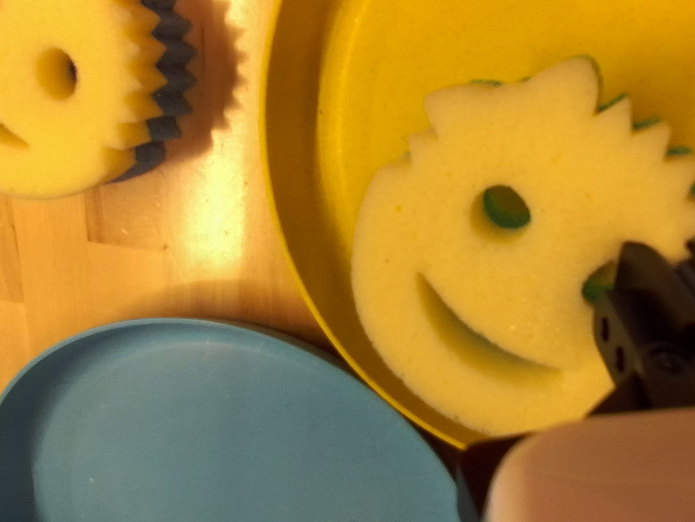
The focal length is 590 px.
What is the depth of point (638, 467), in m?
0.071
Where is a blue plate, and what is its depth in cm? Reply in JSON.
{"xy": [202, 470], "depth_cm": 28.9}
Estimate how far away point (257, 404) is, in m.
0.270
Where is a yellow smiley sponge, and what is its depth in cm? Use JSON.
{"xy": [534, 183], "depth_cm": 14.9}
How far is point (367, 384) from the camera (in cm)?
23.4
